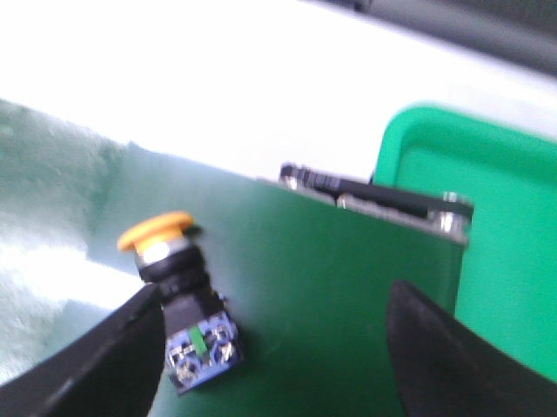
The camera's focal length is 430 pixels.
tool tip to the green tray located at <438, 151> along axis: 22.8 cm
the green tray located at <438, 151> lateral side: Right
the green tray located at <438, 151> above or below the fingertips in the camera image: Above
